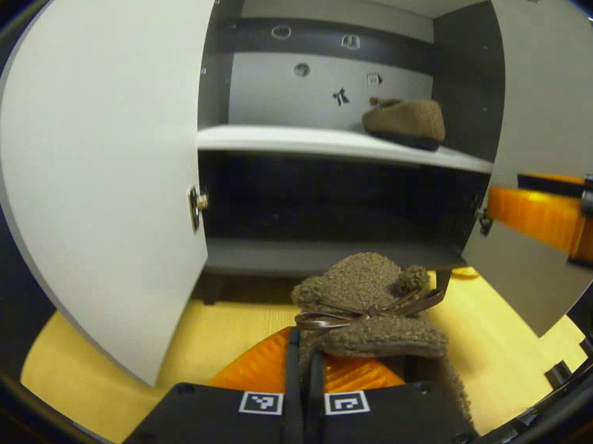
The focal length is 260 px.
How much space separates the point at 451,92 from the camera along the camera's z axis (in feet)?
1.384

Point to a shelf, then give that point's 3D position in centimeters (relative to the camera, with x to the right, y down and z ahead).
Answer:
[289,138], at (-0.9, -12.6, 31.8)

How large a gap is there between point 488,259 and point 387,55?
572 millimetres

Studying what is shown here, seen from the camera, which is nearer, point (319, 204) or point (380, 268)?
point (380, 268)

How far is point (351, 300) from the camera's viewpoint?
14.0 cm

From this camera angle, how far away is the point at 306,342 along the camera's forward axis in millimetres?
113

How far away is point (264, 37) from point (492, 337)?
90.4 cm

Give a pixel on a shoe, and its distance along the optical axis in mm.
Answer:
(369, 301), 137 mm

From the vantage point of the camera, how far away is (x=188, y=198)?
11.43 inches

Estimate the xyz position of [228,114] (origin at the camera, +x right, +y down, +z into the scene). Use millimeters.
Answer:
(-165, -290, 534)

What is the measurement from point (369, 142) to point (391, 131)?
6.7 centimetres

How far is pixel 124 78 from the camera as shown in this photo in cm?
12.0

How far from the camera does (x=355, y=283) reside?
0.502ft

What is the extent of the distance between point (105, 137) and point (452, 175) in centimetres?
57.0

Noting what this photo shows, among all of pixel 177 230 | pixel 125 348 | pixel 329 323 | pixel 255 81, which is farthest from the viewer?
pixel 255 81

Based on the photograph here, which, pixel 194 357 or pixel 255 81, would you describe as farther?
pixel 255 81

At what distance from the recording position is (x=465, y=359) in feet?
0.990

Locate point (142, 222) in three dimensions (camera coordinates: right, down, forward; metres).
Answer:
(-0.135, 0.002, 0.190)

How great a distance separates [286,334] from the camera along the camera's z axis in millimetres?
127
